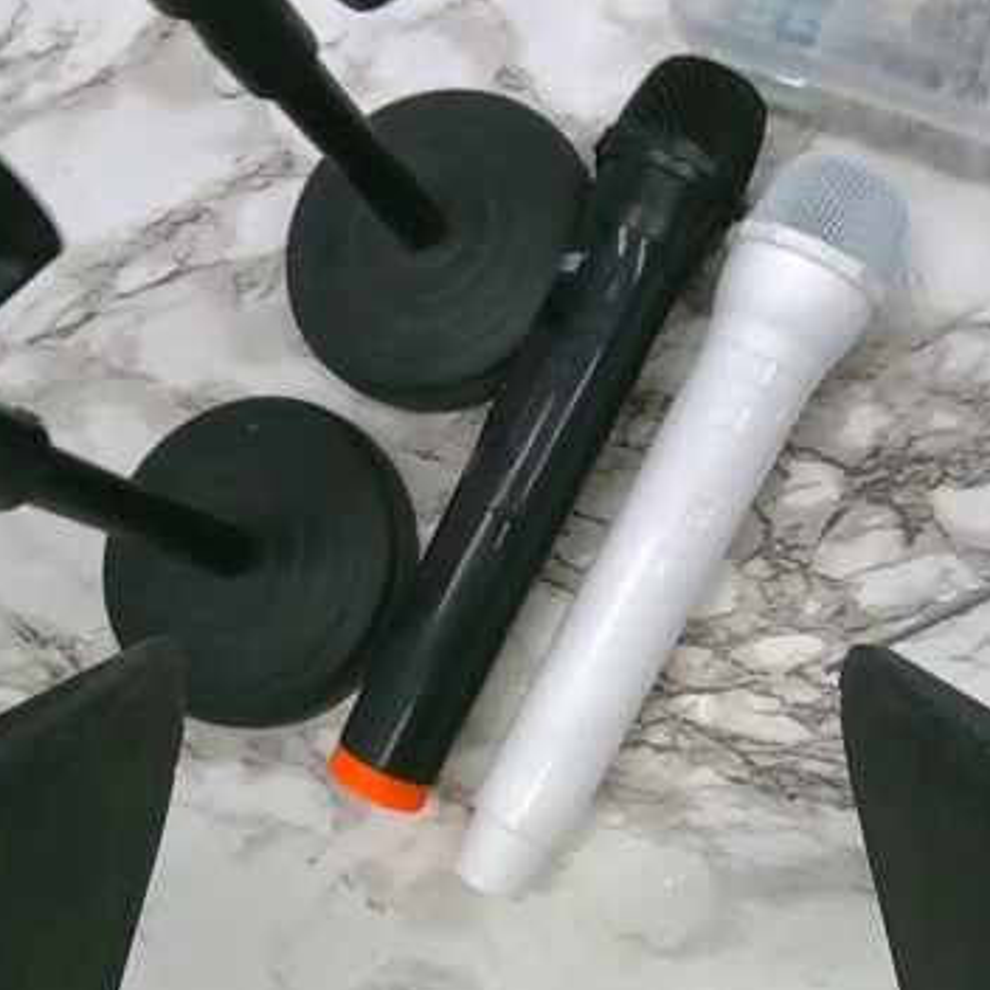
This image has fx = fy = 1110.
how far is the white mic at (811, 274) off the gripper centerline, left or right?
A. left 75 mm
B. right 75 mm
B
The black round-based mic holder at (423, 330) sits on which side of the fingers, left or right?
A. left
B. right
A
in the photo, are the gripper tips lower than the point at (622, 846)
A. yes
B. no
B
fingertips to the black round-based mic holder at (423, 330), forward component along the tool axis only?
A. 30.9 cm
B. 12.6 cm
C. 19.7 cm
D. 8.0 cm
C
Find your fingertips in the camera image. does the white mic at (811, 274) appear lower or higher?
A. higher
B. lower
A
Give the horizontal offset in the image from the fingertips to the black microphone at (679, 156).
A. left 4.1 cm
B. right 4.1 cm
B
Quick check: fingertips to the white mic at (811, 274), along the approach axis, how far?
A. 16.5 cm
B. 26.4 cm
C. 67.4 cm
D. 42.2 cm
A
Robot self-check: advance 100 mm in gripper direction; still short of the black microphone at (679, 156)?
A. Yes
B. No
A
